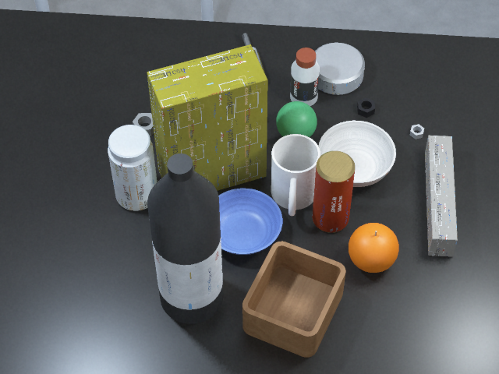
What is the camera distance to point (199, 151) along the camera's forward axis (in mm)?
1617

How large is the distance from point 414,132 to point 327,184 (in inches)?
9.90

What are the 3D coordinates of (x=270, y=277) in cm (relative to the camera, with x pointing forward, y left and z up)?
(161.0, -2.9, -12.6)

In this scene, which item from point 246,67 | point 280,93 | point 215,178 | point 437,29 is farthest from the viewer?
point 437,29

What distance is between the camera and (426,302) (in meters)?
1.60

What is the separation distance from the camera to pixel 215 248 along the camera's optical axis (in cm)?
146.5

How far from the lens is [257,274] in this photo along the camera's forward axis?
1.56m

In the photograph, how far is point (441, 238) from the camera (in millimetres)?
1607

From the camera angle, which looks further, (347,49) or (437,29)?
(437,29)

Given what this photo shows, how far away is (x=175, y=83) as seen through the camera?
1.54 metres

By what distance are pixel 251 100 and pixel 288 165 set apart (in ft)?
0.57

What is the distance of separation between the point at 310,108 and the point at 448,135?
0.717 feet

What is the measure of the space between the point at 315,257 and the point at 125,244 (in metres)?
0.28

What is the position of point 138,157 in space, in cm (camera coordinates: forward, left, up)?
(158.5, 15.2, 4.1)

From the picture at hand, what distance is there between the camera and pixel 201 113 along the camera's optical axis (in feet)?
5.09

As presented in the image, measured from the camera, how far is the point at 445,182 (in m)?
1.66
